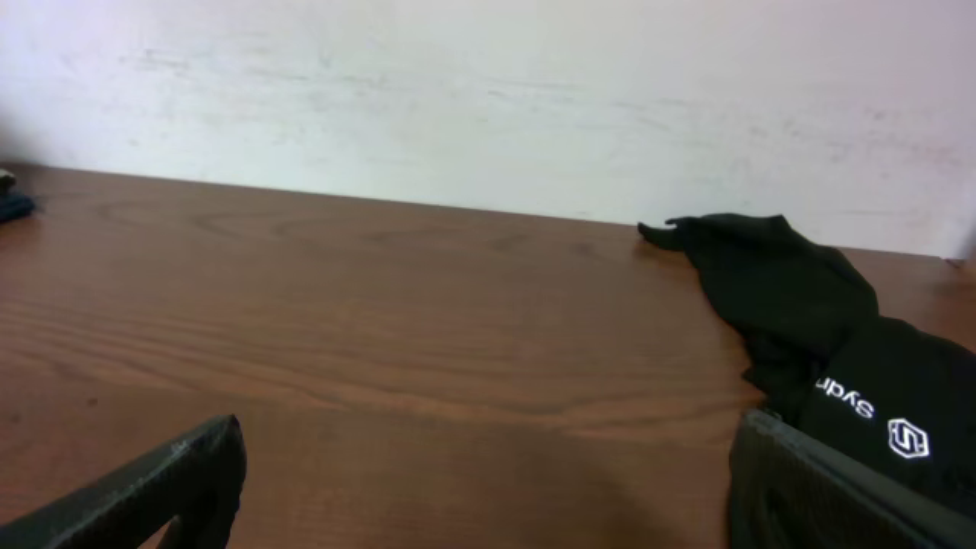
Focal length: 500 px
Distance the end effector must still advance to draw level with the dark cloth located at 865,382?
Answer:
Around 178 mm forward.
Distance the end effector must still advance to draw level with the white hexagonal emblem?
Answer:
Around 145 mm forward.
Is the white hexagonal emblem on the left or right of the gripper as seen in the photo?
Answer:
right
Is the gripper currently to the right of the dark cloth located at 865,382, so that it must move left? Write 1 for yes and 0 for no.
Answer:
0
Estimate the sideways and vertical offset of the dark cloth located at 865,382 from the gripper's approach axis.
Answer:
You'd move 235 mm right and 116 mm down.
